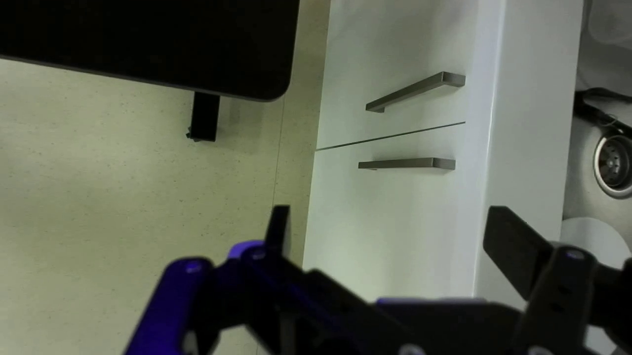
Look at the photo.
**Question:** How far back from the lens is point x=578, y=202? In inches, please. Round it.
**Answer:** 24 inches

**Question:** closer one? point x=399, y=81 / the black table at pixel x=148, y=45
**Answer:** The black table at pixel x=148, y=45

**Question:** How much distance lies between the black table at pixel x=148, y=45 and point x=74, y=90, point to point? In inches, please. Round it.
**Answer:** 37 inches

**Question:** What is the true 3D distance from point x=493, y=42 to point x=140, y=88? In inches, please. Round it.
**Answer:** 40 inches

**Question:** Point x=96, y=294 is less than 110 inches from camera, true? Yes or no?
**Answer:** Yes

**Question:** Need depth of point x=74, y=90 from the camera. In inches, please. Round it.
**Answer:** 41 inches

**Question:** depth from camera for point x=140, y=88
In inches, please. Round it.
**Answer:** 43 inches

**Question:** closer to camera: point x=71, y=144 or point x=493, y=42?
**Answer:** Point x=493, y=42

